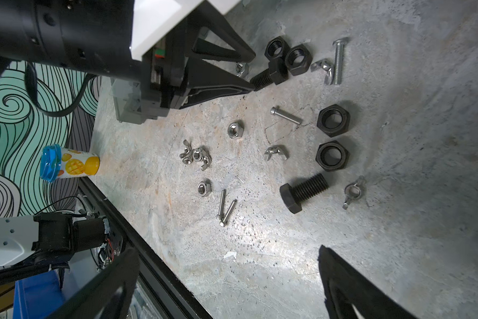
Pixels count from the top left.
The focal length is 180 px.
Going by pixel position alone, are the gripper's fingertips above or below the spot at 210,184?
Below.
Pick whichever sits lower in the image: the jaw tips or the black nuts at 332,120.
The jaw tips.
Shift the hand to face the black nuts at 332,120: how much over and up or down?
Right: 4.0 in, up: 1.6 in.
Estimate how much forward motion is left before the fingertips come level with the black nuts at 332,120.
About 4.1 in.
